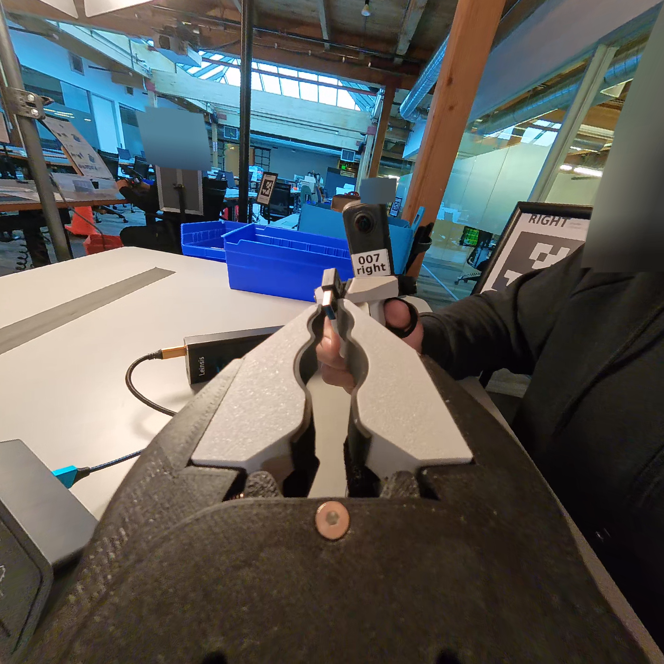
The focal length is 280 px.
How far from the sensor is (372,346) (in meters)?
0.100

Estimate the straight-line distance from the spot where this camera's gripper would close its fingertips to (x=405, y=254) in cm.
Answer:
83.8

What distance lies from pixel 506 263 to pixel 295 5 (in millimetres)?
5876

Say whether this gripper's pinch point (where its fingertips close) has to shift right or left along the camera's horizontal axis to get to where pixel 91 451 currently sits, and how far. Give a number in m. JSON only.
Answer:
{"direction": "left", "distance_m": 0.189}

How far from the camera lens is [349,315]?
120 millimetres

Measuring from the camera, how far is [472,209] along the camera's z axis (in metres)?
3.888

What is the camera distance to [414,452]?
6.6 cm

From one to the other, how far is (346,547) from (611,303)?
0.344 m

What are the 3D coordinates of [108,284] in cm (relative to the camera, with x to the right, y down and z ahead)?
(-39.2, -8.3, 48.8)

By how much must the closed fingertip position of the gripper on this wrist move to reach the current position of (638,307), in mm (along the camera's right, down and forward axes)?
(258, -5, 82)

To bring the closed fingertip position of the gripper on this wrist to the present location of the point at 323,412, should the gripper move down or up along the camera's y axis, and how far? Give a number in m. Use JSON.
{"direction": "down", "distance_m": 0.102}

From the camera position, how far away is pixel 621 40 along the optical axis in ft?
6.751

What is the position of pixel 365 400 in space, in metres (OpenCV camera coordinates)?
(0.010, 0.020, 0.079)

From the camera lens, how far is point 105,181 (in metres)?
2.101

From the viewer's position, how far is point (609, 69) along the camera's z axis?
262.6 centimetres

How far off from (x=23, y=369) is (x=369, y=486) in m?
0.356

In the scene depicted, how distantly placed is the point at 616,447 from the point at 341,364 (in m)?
0.230

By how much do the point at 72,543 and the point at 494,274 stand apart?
0.859 m

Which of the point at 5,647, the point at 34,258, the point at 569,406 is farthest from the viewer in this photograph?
the point at 34,258

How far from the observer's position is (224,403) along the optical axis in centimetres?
7.8

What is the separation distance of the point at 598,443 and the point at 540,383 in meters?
0.088

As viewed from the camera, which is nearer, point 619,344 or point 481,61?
point 619,344

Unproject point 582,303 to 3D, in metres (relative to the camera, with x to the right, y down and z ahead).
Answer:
(0.259, -0.029, 0.287)

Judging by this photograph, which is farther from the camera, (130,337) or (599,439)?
(130,337)

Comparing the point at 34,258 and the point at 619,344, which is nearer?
the point at 619,344

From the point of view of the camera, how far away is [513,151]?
3.274 meters

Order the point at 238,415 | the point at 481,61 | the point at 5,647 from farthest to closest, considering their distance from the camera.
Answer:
the point at 481,61
the point at 5,647
the point at 238,415
